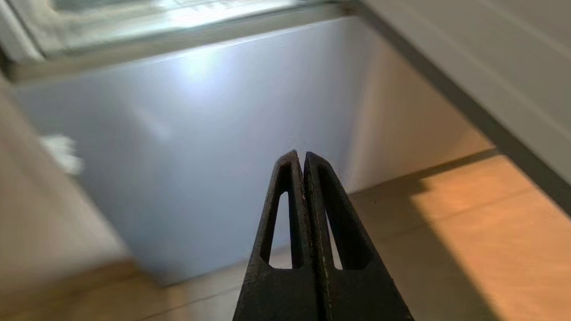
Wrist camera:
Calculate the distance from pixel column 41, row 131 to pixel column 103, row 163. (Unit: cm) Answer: 11.7 cm
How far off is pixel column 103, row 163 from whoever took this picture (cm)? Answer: 63.9 cm
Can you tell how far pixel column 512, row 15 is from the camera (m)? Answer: 0.336 m
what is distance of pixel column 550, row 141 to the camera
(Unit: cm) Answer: 33.6 cm
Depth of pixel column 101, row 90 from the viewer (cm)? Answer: 53.8 cm
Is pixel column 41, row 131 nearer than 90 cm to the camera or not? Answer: yes
